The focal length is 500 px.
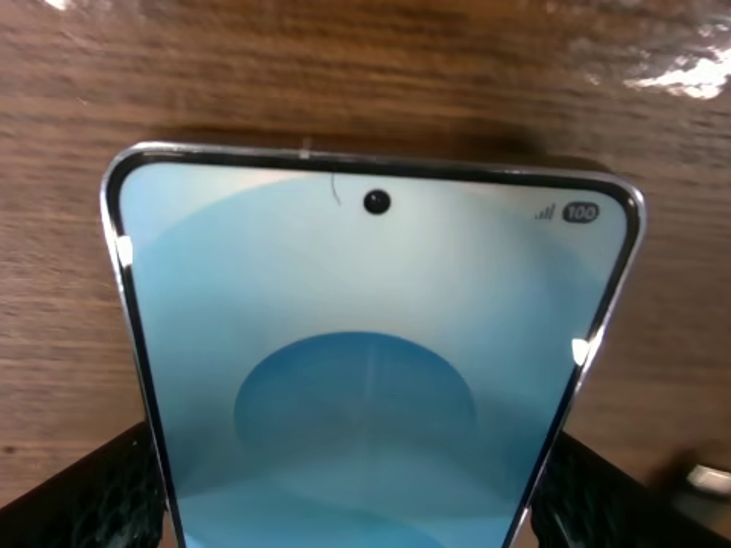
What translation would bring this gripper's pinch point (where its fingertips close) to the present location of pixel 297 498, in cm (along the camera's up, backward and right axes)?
(-1.1, -0.3, -1.0)

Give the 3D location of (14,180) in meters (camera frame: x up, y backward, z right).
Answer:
(0.013, -0.068, -0.050)

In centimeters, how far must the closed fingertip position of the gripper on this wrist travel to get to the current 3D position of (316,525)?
1.9

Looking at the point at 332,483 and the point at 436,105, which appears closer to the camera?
the point at 436,105

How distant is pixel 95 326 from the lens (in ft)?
0.269

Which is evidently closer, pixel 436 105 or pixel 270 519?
pixel 436 105

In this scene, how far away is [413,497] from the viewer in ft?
0.322

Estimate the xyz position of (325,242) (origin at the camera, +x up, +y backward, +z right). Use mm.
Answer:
(4, -67, -5)

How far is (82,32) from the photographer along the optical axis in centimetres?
6.0

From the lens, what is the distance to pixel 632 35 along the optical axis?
0.067 m

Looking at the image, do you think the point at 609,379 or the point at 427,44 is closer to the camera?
the point at 427,44

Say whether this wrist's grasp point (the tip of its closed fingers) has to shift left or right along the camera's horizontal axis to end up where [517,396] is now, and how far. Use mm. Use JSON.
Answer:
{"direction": "right", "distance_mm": 29}

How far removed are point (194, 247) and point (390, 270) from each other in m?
0.027

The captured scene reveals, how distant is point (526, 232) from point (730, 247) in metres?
0.047

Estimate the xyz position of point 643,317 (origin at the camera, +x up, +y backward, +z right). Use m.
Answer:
(-0.008, -0.093, 0.052)

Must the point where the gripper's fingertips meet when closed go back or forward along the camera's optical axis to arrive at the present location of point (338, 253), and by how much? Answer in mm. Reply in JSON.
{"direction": "back", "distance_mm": 27}

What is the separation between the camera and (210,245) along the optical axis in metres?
0.066

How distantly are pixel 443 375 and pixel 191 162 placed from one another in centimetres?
5.0

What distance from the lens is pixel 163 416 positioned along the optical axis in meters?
0.084

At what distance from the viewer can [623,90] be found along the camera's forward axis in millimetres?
71

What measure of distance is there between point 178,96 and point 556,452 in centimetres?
8.2

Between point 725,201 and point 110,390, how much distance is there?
112mm

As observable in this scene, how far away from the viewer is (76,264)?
0.076 meters

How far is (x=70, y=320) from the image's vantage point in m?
0.081
